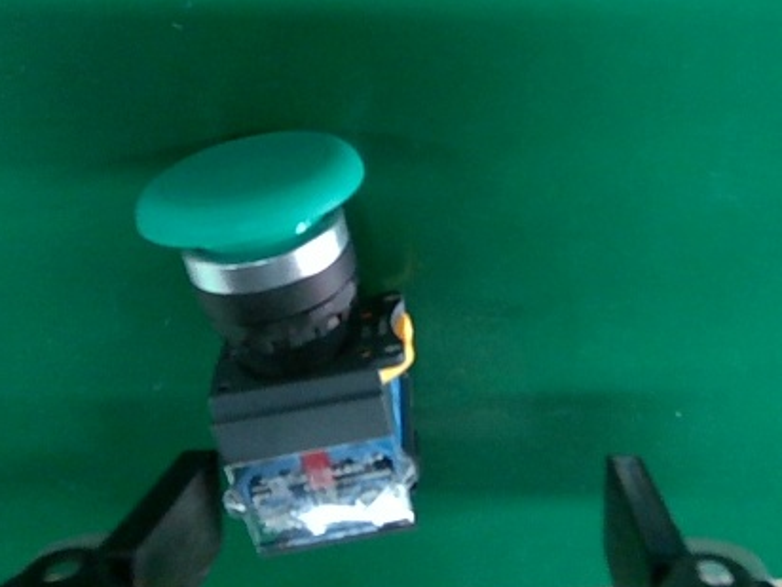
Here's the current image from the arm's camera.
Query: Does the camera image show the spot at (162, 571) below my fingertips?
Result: yes
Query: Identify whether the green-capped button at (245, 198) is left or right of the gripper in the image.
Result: left
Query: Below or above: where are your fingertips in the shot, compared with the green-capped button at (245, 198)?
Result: below
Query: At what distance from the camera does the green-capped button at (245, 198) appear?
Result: 126 millimeters
